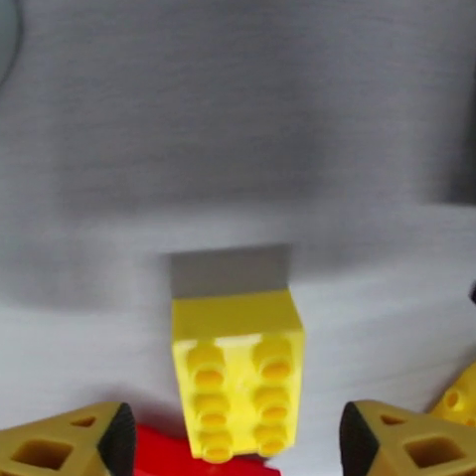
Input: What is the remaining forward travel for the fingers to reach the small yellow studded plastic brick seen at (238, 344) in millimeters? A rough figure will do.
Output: 11 mm.
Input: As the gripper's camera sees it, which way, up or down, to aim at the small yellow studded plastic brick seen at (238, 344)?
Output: Up.
